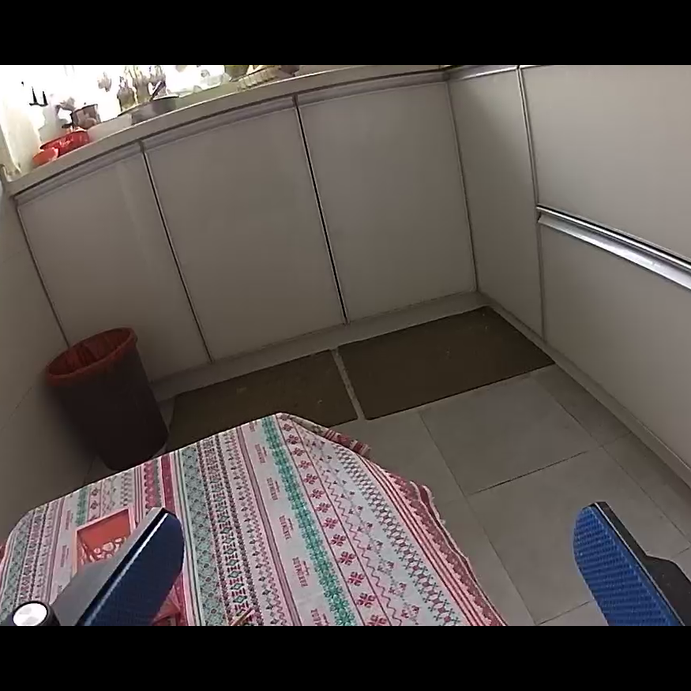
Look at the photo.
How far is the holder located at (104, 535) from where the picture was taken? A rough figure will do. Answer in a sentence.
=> The camera's distance to the holder located at (104, 535) comes out to 44 centimetres.
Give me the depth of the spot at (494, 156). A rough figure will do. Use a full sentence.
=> Looking through the camera, the spot at (494, 156) is about 103 centimetres away.
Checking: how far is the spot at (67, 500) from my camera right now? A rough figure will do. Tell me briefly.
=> The depth at the spot at (67, 500) is 62 centimetres.
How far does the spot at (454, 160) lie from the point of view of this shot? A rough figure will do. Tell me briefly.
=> The depth at the spot at (454, 160) is 123 centimetres.
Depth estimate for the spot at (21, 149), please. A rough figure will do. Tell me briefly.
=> The spot at (21, 149) is at a depth of 107 centimetres.
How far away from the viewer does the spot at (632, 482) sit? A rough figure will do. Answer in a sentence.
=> The camera's distance to the spot at (632, 482) comes out to 73 centimetres.
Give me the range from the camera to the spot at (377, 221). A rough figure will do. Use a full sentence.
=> The spot at (377, 221) lies at roughly 127 centimetres from the camera.
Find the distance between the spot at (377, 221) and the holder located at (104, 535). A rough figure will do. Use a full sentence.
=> The segment joining the spot at (377, 221) and the holder located at (104, 535) has a length of 104 centimetres.
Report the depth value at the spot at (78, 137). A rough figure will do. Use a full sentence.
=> The camera sees the spot at (78, 137) at a depth of 118 centimetres.
